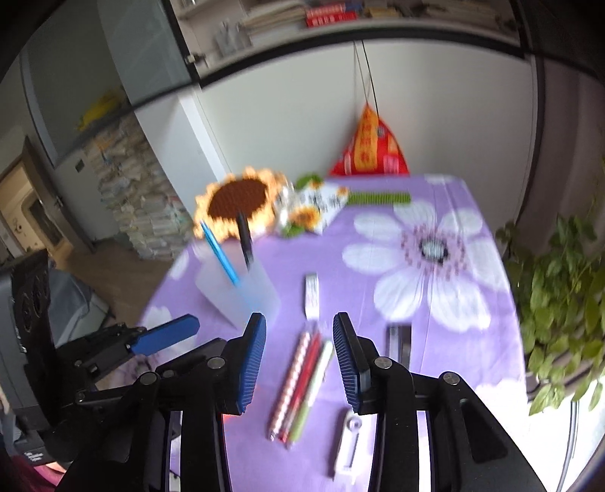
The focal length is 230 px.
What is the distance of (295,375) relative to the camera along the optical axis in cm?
23.0

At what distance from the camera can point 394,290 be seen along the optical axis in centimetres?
27.6

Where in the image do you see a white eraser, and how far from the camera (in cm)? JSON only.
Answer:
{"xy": [312, 295], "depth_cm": 29.4}

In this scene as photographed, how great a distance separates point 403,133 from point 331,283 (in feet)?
1.677

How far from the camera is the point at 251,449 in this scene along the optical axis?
0.182 meters

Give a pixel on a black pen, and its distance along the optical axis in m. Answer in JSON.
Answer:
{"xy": [245, 238], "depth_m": 0.239}

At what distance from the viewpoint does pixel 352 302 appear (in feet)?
0.926

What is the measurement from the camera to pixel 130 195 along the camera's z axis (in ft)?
3.444

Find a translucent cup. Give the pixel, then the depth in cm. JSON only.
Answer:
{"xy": [242, 295], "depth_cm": 23.4}

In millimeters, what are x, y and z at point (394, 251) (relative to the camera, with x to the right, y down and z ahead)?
(137, -11, 319)

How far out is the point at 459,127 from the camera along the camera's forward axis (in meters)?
0.465

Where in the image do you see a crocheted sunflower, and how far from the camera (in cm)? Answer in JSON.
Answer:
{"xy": [238, 201], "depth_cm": 41.1}

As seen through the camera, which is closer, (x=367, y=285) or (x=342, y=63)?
(x=367, y=285)

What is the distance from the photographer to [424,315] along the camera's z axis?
240 millimetres

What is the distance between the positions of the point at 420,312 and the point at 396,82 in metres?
0.563

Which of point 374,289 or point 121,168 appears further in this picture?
point 121,168

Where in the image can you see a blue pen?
(219, 252)

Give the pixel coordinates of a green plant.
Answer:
[560, 288]

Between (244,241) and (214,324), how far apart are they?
14.9 cm

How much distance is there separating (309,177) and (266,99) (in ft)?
1.063

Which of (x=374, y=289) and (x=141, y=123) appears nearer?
(x=374, y=289)

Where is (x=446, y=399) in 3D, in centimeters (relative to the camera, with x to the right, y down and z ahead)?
(4.8, 4.6, 5.5)

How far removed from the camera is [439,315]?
0.233 m
